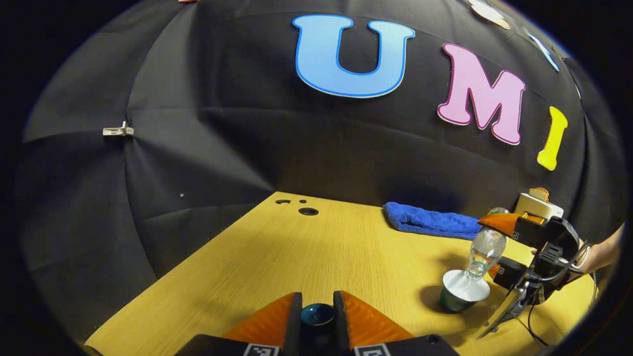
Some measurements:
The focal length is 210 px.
The depth at pixel 366,236 is 46.4cm.
Along the viewing axis, pixel 191,135 lies beyond pixel 319,309 by 45.1cm.
Between pixel 191,135 and pixel 319,309, the distance is 64.9cm.
Out of pixel 178,315 and pixel 245,303, the one further from the camera is pixel 245,303.
In this image, the depth of pixel 442,331 is roughly 15.2cm.
Pixel 331,244 has a depth from the camera of 40.4cm.
